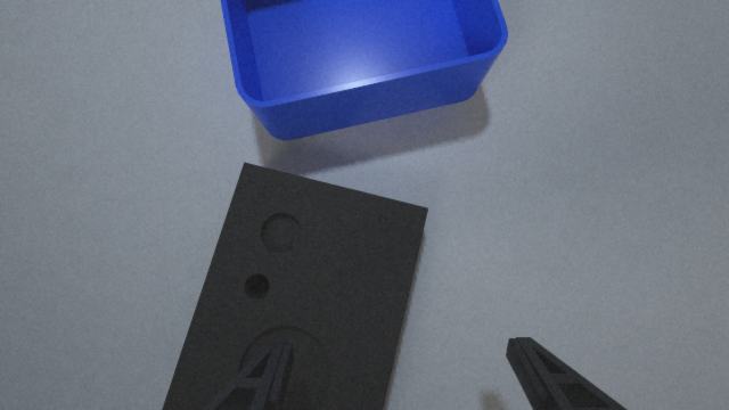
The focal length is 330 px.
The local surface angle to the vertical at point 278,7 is 90°.
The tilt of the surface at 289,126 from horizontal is 90°.
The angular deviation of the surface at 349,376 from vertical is 90°.
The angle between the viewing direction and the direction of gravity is 10°.
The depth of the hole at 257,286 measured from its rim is 0.014 m.
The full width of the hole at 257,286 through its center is 0.011 m.
